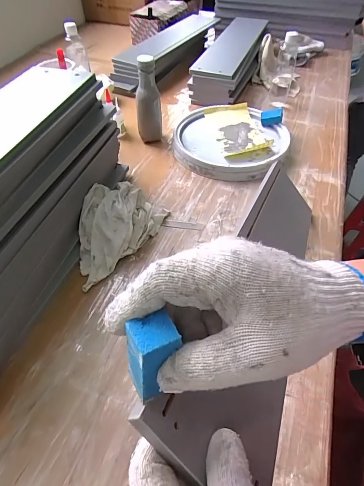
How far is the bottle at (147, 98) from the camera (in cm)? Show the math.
Endpoints: (144, 54), (150, 143)
Physical span ≈ 21.9 cm
Span in pixels = √((150 - 144)² + (143 - 54)²) = 89 px
Focal length ≈ 310 px
Depth = focal length × physical span / span in pixels = 310 × 21.9 / 89 = 76.3 cm
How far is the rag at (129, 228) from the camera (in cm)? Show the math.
Endpoints: (82, 289), (170, 213)
Physical span ≈ 21.6 cm
Span in pixels = √((170 - 82)² + (289 - 213)²) = 116 px
Depth = focal length × physical span / span in pixels = 310 × 21.6 / 116 = 57.7 cm
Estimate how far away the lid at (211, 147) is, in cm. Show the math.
Endpoints: (172, 142), (290, 142)
Physical span ≈ 30.4 cm
Span in pixels = 290 - 172 = 118 px
Depth = focal length × physical span / span in pixels = 310 × 30.4 / 118 = 79.9 cm
